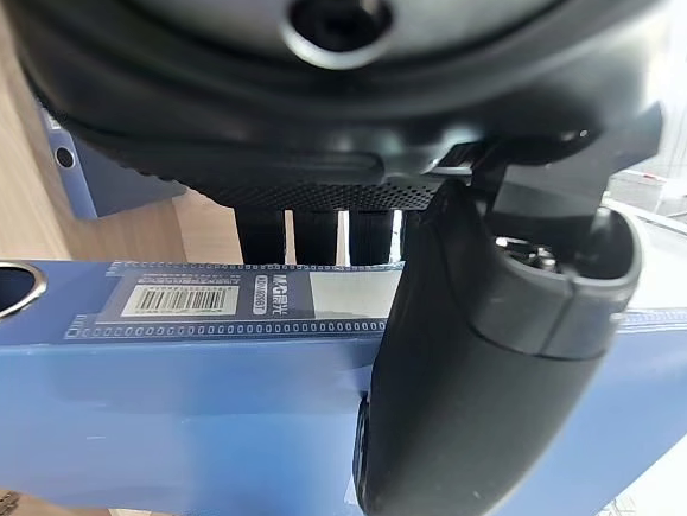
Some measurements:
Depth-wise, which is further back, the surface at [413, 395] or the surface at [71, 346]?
the surface at [71, 346]
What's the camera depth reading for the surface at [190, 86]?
56mm
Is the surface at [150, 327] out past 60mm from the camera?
yes
